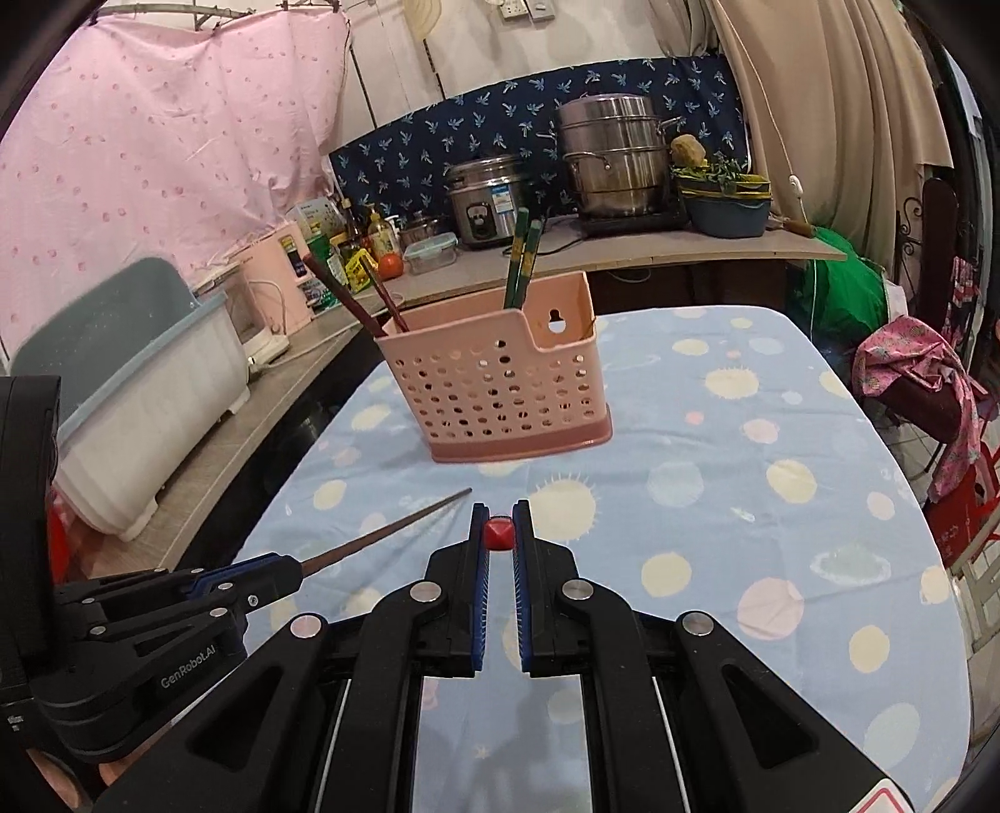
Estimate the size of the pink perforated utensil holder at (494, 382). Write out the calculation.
Real size ≈ 17.6 cm
Opposite edges: (405, 397), (598, 354)
Apparent size = √((598 - 405)² + (397 - 354)²) = 198 px
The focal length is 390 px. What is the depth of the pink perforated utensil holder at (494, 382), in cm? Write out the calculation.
Distance = focal length · real size / apparent size = 390 · 17.6 / 198 = 34.7 cm
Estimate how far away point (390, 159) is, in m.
1.101
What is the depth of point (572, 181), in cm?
86.1
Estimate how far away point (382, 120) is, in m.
1.071
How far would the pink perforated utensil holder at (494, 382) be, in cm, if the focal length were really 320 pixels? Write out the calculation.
Distance = focal length · real size / apparent size = 320 · 17.6 / 198 = 28.4 cm
